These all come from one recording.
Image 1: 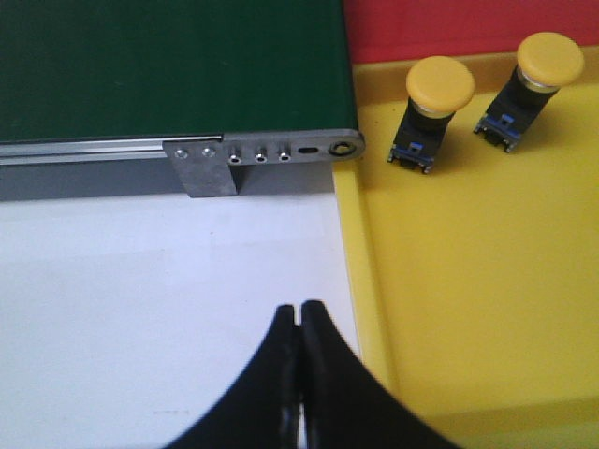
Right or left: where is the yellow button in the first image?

right

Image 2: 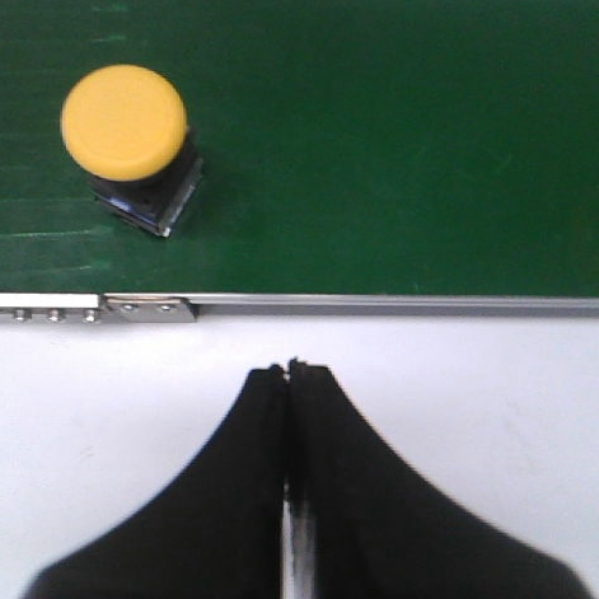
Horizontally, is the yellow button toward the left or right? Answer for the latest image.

left

